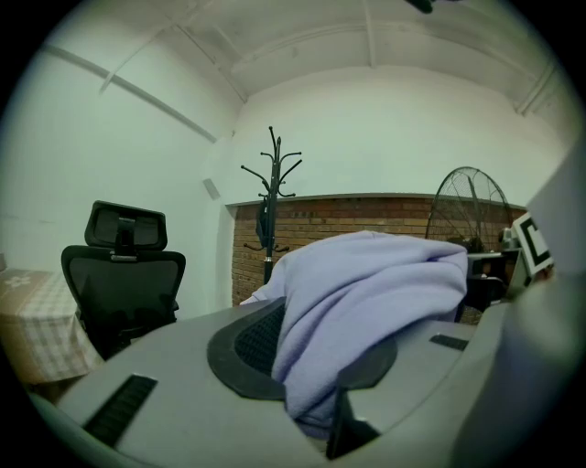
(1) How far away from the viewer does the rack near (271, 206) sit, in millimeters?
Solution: The rack near (271, 206) sits about 743 mm away.
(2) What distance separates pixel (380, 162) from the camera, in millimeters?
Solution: Depth: 804 mm.
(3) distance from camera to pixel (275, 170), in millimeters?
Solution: Maybe 751 mm.
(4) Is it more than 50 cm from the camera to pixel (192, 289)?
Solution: yes
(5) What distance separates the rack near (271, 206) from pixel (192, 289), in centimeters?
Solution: Close to 113.5 cm.
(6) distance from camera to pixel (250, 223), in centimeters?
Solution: 134.3 cm, roughly.
